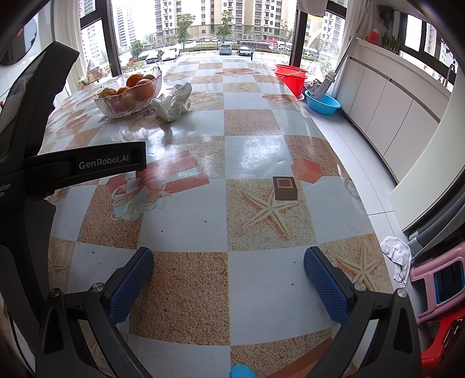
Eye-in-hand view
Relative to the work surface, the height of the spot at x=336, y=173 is 0 mm.
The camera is 114 mm above the work surface.
